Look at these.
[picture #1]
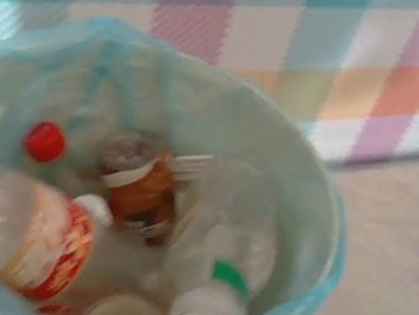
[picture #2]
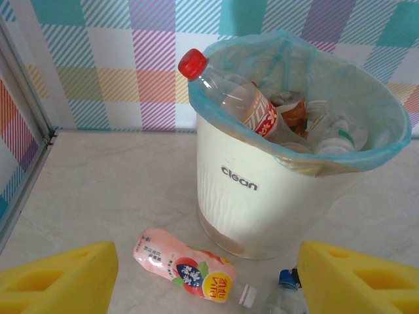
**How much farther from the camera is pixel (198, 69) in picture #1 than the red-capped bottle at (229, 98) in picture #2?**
5.9 inches.

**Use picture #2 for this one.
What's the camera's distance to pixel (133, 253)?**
Approximately 16.8 inches.

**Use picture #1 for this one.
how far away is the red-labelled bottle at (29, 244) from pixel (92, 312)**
Approximately 2.2 inches.

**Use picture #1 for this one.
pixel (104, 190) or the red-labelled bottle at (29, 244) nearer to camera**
The red-labelled bottle at (29, 244).

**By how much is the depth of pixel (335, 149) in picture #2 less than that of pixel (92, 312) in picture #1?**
2.5 inches.

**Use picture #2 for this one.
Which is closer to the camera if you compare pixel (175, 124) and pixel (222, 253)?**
Pixel (222, 253).

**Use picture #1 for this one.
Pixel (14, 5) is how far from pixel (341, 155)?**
Approximately 21.2 inches.

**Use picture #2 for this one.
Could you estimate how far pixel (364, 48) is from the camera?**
Approximately 22.4 inches.

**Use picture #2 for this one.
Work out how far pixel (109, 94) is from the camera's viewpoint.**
Approximately 24.3 inches.

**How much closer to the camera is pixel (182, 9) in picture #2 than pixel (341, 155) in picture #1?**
15.6 inches.

